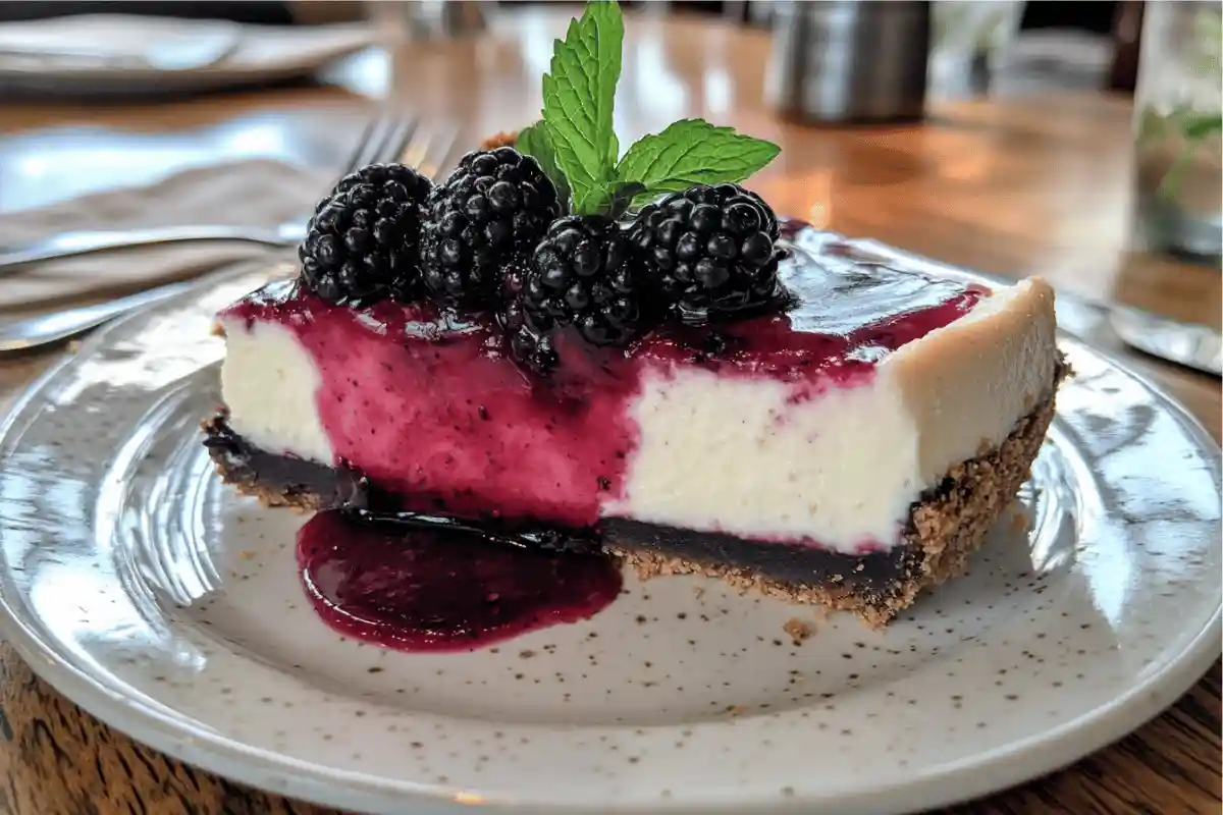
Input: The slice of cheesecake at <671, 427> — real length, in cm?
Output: 11.9 centimetres.
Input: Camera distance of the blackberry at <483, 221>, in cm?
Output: Roughly 24.5 centimetres.
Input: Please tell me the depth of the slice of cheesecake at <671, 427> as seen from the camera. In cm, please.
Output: Depth: 25.0 centimetres.
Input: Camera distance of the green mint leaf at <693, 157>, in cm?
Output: 25.0 centimetres, roughly.
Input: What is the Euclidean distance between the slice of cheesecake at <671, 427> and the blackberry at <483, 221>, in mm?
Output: Somewhere around 39 millimetres.
